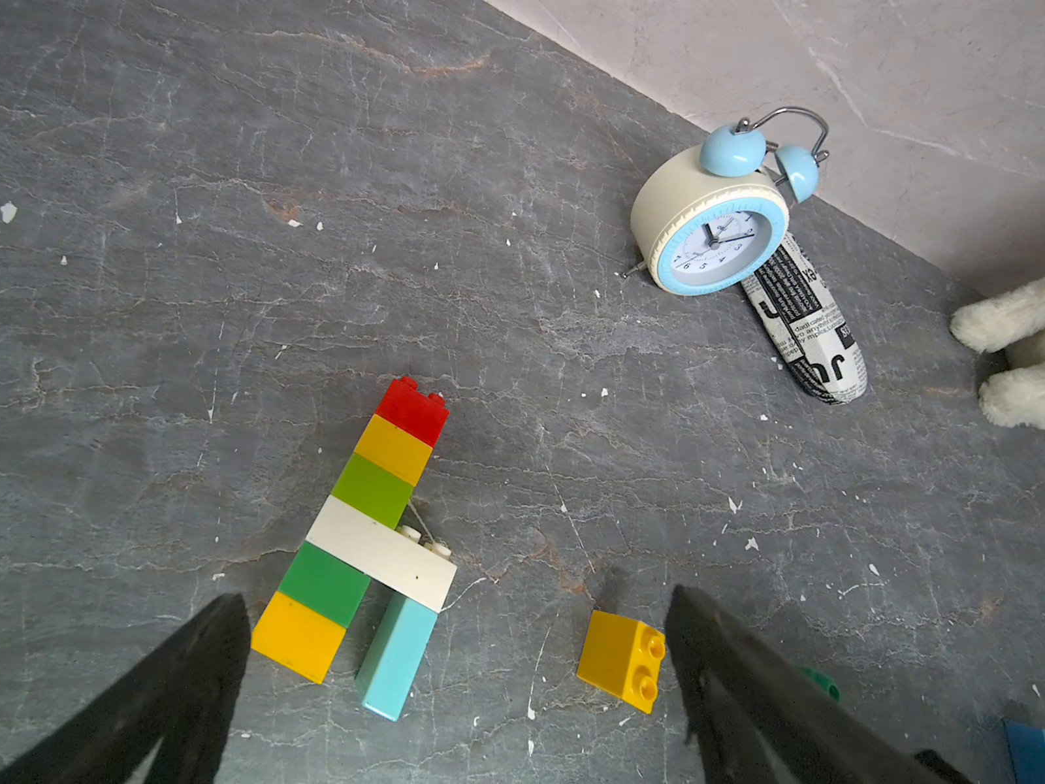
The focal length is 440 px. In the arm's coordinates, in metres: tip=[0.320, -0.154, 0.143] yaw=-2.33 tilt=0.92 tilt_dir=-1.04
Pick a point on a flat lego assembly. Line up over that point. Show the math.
Flat lego assembly: pixel (377, 515)
Spot straight below the gripper: (367, 596)
Offset right in the picture ≈ -0.003 m
Offset up in the picture ≈ 0.031 m
Picture right, in the arm's axes = (cos(yaw), sin(yaw)) = (cos(-2.33), sin(-2.33)) = (-0.688, -0.725)
Picture up, in the arm's axes = (-sin(yaw), cos(yaw)) = (0.725, -0.688)
Move = offset right × picture right + offset up × picture up = -0.003 × (-0.688, -0.725) + 0.031 × (0.725, -0.688) = (0.025, -0.019) m
Goal = tip + move = (0.320, -0.154) + (0.025, -0.019) = (0.345, -0.173) m
Distance to move = √(0.025² + (-0.019)²) = 0.031 m
Lined up before the move (within 0.02 m)? 0.031 ≥ 0.02, so no
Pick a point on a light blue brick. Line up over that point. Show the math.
Light blue brick: pixel (397, 656)
Spot straight below the gripper: (367, 596)
Offset right in the picture ≈ 0.008 m
Offset up in the picture ≈ -0.020 m
Picture right, in the arm's axes = (cos(yaw), sin(yaw)) = (cos(-2.33), sin(-2.33)) = (-0.688, -0.725)
Picture up, in the arm's axes = (-sin(yaw), cos(yaw)) = (0.725, -0.688)
Move = offset right × picture right + offset up × picture up = 0.008 × (-0.688, -0.725) + (-0.020) × (0.725, -0.688) = (-0.020, 0.008) m
Goal = tip + move = (0.320, -0.154) + (-0.020, 0.008) = (0.300, -0.146) m
Distance to move = √((-0.020)² + 0.008²) = 0.022 m
Lined up before the move (within 0.02 m)? 0.022 ≥ 0.02, so no
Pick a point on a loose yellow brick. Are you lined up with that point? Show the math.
Loose yellow brick: pixel (622, 661)
Spot straight below the gripper: (367, 596)
Offset right in the picture ≈ 0.113 m
Offset up in the picture ≈ -0.026 m
Picture right, in the arm's axes = (cos(yaw), sin(yaw)) = (cos(-2.33), sin(-2.33)) = (-0.688, -0.725)
Picture up, in the arm's axes = (-sin(yaw), cos(yaw)) = (0.725, -0.688)
Move = offset right × picture right + offset up × picture up = 0.113 × (-0.688, -0.725) + (-0.026) × (0.725, -0.688) = (-0.097, -0.064) m
Goal = tip + move = (0.320, -0.154) + (-0.097, -0.064) = (0.223, -0.218) m
Distance to move = √((-0.097)² + (-0.064)²) = 0.116 m
Lined up (within 0.02 m)? 0.116 ≥ 0.02, so no
